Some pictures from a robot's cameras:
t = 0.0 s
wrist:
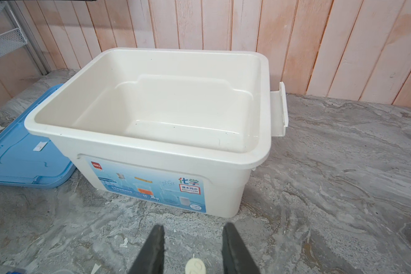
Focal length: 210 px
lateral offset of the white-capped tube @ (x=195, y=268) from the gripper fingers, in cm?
Right by 0.3 centimetres.
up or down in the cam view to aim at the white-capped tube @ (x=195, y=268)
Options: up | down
down
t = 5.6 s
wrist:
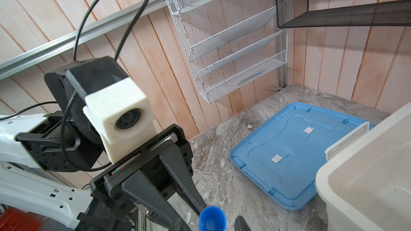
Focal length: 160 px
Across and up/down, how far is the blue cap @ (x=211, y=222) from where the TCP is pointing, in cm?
Right by 0.3 centimetres, up by 0.7 centimetres.
